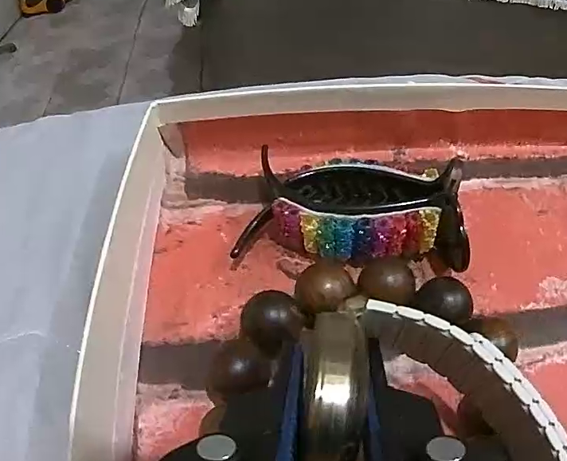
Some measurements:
- Say the depth of the white-rimmed tray near x=123, y=285.
(1) 6.1 inches
(2) 4.0 inches
(3) 1.8 inches
(4) 2.7 inches
- 1
- Distance of the wristwatch near x=334, y=397 from the lens?
(1) 1.8 inches
(2) 3.6 inches
- 2
- how far away is the spot at pixel x=109, y=72 from the camera in this shot
(1) 45.1 inches
(2) 28.2 inches
(3) 114.9 inches
(4) 72.0 inches
- 4
- Report the depth value at the spot at pixel x=414, y=319.
(1) 9.9 inches
(2) 4.8 inches
- 2
